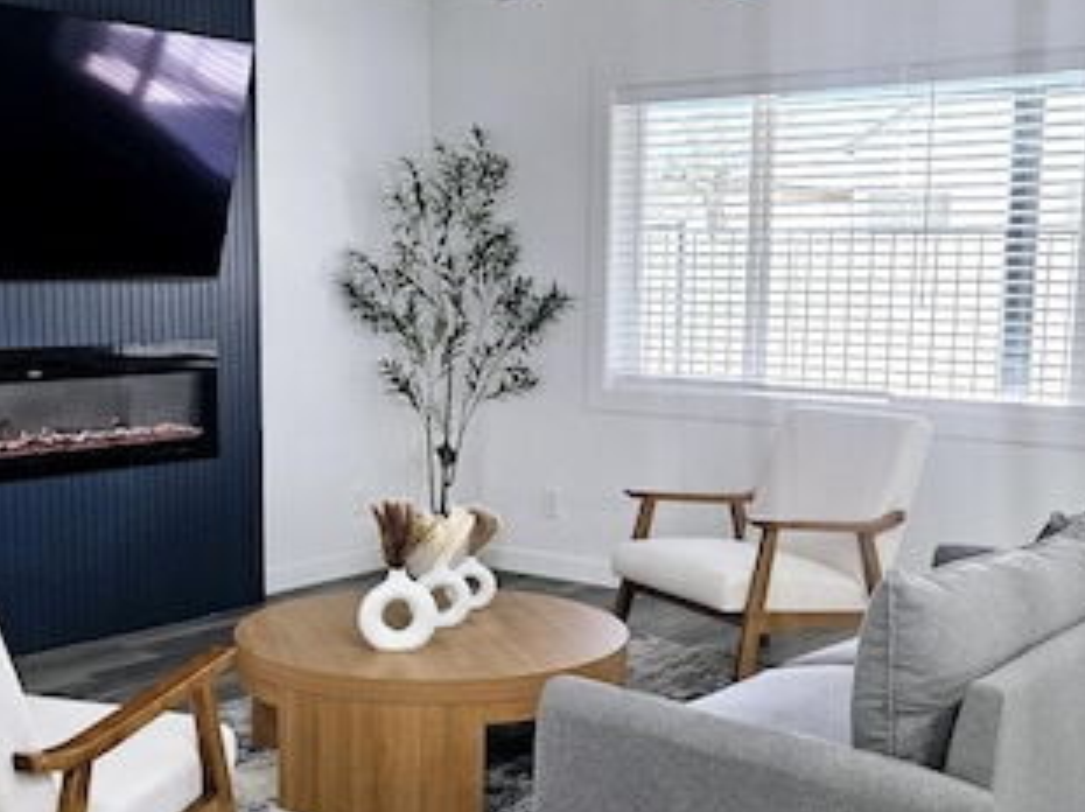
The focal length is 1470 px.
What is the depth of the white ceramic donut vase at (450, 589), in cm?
391.8
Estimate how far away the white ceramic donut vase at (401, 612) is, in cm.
368.9
